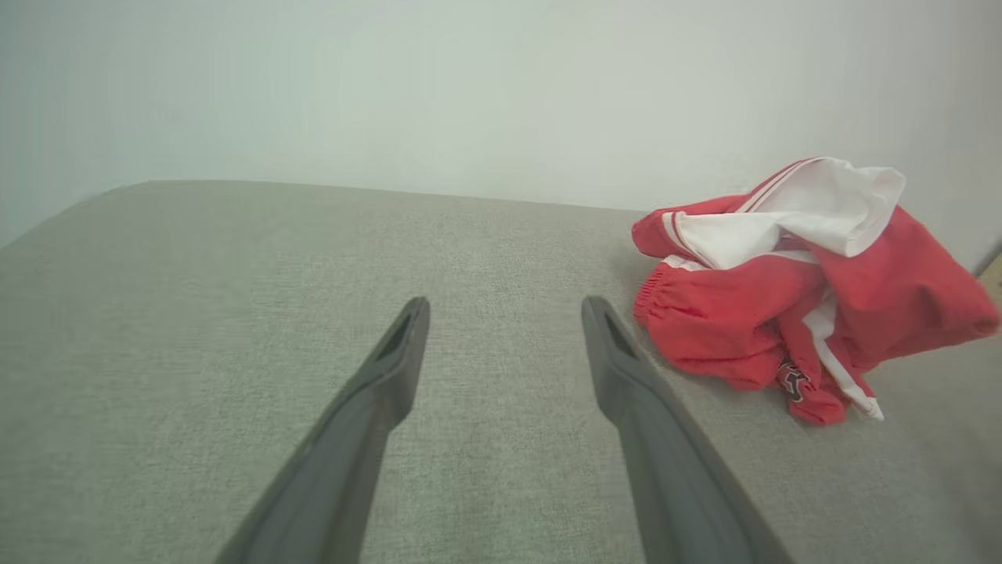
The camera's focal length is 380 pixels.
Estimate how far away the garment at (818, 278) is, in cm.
21.9
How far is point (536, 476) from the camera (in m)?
0.197
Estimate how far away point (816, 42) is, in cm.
58.7
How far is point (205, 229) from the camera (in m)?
0.329
